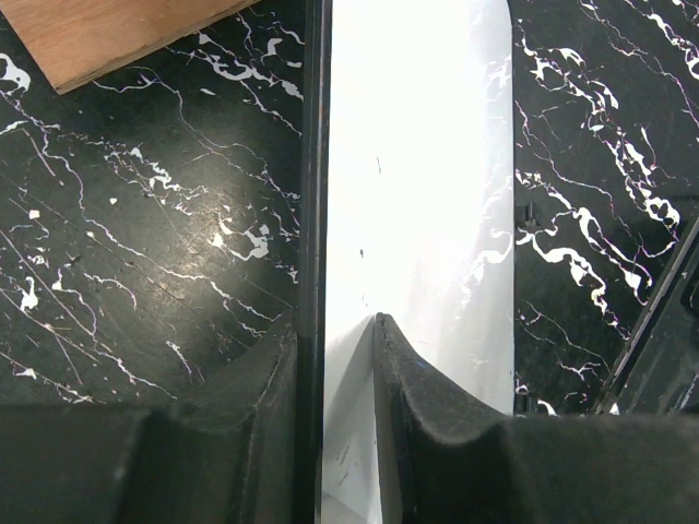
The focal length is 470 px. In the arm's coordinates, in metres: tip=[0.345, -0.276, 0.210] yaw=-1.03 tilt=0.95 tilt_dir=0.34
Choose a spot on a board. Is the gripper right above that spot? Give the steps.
Board: pixel (84, 37)
Spot straight below the gripper: (336, 322)
Gap right in the picture ~ -0.121 m
Gap up in the picture ~ 0.175 m
Picture right, in the arm's axes = (cos(yaw), sin(yaw)) = (cos(-1.03), sin(-1.03)) = (0.515, -0.857)
Picture up, in the arm's axes = (-sin(yaw), cos(yaw)) = (0.857, 0.515)
Move = gap right * picture right + gap up * picture up = -0.121 * (0.515, -0.857) + 0.175 * (0.857, 0.515) = (0.088, 0.194) m
Target = tip + move = (0.345, -0.276) + (0.088, 0.194) = (0.433, -0.082) m
Length of the move = sqrt(0.088**2 + 0.194**2) = 0.213 m
Lined up (within 0.02 m)? 0.213 >= 0.02, so no
